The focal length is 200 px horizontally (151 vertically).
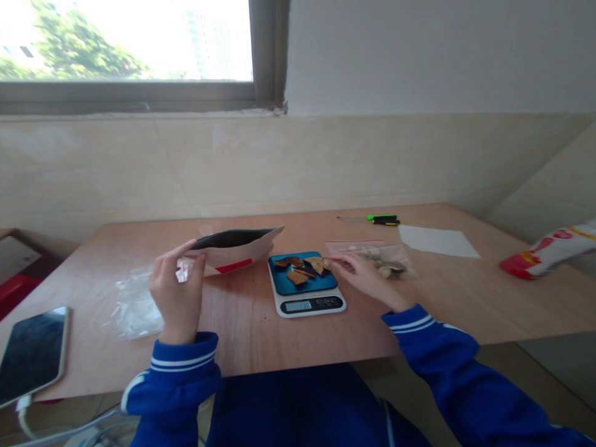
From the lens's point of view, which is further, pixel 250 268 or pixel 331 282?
pixel 250 268

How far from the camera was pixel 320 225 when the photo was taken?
63.1 cm

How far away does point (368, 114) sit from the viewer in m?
0.523

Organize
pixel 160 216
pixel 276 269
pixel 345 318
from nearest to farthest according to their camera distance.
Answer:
pixel 345 318, pixel 276 269, pixel 160 216

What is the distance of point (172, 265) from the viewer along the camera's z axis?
22.6 centimetres

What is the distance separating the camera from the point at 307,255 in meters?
0.473

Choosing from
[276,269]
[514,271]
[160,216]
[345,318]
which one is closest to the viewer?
[345,318]

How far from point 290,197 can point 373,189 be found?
0.268 meters

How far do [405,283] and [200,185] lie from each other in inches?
24.26

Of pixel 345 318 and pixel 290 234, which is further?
pixel 290 234

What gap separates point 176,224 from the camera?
623 mm

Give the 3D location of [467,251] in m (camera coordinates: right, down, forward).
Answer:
(0.441, 0.098, 0.584)

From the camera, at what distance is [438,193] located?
28.56 inches

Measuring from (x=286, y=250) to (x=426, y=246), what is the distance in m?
0.379

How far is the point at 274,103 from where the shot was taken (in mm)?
458

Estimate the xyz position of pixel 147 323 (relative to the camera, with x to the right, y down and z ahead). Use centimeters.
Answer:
(-26.0, 23.2, 30.9)

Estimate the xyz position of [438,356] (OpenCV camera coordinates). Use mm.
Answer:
(169, 218, 266)

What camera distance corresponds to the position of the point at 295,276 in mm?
411

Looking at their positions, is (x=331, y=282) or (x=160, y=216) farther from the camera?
(x=160, y=216)

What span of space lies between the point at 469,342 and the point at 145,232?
0.771 meters

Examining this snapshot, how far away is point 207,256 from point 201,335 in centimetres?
13.6

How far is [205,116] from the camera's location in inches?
17.47

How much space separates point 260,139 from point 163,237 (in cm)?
46.3
